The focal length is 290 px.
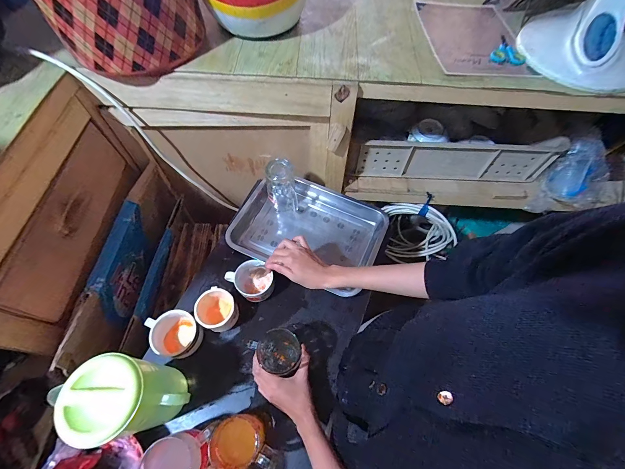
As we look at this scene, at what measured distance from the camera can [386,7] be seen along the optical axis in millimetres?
724

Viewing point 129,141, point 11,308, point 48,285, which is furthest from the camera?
point 129,141

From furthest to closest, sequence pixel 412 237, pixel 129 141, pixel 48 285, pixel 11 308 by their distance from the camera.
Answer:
pixel 412 237 > pixel 129 141 > pixel 48 285 > pixel 11 308

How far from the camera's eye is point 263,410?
55.1 centimetres

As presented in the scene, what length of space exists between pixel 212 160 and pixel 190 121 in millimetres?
132

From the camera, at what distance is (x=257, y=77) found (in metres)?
0.573

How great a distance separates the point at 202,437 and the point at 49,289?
399 millimetres

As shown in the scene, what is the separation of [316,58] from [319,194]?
314mm

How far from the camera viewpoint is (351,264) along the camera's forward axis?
687 millimetres

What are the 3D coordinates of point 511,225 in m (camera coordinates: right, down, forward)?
(0.969, -0.046, 1.396)

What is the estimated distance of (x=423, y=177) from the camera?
0.875 meters

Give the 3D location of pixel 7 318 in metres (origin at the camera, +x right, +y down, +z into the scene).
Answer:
(-0.512, 0.141, 0.481)

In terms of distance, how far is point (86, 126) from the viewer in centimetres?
63.2

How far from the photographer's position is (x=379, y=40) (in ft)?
2.092

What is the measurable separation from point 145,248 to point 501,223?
58.52 inches

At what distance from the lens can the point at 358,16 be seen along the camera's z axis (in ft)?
2.313

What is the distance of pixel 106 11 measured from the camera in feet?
1.536

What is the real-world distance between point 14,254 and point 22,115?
0.804 ft

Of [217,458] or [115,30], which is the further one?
[115,30]

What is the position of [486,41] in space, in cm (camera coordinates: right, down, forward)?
(40.6, -45.1, 66.9)

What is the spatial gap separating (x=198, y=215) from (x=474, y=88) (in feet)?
2.684

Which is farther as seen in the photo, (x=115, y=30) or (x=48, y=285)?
(x=48, y=285)

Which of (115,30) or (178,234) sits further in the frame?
(178,234)
